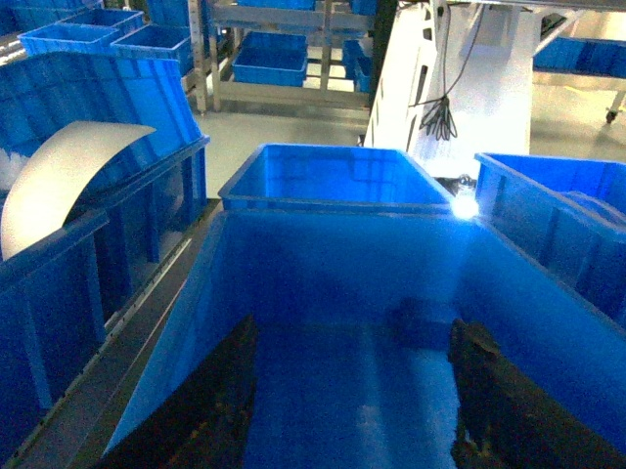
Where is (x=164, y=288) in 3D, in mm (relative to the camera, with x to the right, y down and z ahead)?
(-230, 66, 575)

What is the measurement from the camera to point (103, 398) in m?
0.379

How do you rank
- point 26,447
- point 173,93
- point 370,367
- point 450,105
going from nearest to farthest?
point 26,447 → point 370,367 → point 173,93 → point 450,105

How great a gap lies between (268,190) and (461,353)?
85.5cm

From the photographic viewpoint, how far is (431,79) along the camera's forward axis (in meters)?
1.189

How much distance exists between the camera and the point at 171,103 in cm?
72.5

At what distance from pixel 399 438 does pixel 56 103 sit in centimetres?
53.1

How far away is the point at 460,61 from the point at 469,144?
244 mm

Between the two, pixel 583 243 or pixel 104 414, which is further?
pixel 583 243

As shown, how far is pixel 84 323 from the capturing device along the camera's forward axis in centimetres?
42.9

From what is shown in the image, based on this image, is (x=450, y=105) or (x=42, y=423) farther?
(x=450, y=105)

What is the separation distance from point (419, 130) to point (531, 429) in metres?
1.239

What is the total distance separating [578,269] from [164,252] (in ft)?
2.088

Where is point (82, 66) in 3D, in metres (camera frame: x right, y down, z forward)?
(-0.296, -0.219, 0.484)

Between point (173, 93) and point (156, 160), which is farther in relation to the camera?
point (173, 93)

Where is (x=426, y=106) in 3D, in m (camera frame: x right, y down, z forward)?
(0.316, -0.419, 1.194)

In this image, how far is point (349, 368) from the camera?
0.461m

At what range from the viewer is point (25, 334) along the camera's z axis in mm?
333

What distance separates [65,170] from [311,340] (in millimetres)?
333

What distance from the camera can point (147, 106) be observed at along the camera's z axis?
62.6 centimetres

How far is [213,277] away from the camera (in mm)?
352

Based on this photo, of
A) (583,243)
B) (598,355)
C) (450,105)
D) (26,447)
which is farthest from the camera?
(450,105)

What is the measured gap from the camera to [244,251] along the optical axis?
476mm
